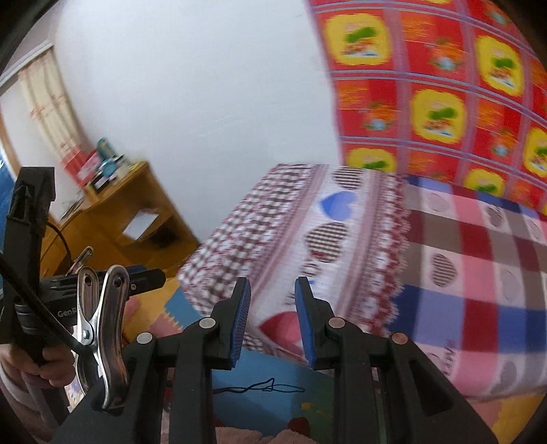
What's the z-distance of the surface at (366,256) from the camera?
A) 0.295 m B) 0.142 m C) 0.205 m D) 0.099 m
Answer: A
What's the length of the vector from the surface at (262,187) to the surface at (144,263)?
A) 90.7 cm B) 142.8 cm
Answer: B
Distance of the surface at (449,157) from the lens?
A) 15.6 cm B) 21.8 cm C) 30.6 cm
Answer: C
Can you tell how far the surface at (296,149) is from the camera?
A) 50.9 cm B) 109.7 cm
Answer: A
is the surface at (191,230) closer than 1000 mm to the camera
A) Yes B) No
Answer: B
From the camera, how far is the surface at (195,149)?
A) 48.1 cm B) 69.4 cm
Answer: B
